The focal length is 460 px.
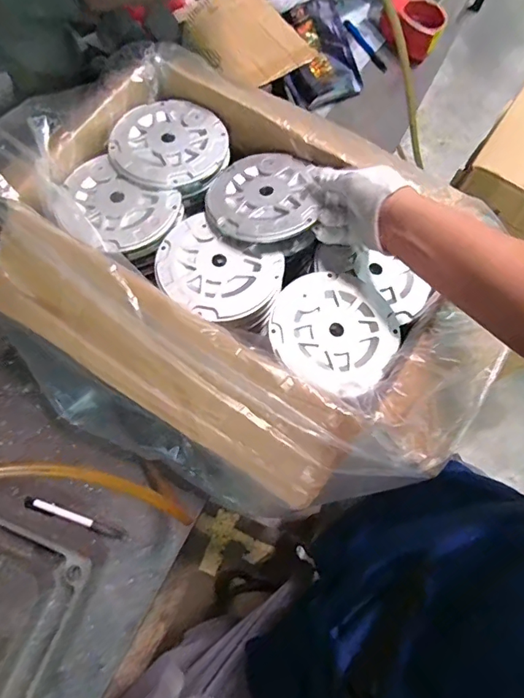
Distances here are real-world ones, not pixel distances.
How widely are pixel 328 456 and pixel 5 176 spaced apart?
435mm

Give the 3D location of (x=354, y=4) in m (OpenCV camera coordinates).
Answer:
(0.176, -0.657, 0.880)

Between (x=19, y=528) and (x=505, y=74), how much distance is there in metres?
2.213

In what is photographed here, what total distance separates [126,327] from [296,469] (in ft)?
0.737

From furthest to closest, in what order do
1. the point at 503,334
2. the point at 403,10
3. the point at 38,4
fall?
the point at 403,10 > the point at 38,4 > the point at 503,334

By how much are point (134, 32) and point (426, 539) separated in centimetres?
70.8

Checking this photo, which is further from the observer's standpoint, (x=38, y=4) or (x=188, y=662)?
(x=188, y=662)

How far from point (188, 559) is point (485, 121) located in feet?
5.271

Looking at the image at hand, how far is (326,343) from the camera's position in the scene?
1.569 feet

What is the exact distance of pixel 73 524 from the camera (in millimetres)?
582

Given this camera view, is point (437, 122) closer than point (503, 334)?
No

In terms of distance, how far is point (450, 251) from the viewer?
40.5cm

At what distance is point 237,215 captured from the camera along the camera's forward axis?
1.669 ft

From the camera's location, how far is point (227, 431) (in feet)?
1.560

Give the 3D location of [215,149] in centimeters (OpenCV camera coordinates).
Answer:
(-5.4, -23.4, 54.2)

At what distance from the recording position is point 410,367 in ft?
1.448

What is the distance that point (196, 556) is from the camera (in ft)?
3.216

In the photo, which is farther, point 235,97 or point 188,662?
point 188,662

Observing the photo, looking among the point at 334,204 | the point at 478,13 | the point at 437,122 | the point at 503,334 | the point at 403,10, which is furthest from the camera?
the point at 478,13

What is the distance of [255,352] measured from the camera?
0.447 m

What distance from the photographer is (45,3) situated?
56.3 cm

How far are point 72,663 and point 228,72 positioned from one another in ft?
2.726

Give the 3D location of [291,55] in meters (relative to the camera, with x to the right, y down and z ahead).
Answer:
(0.048, -0.473, 0.744)
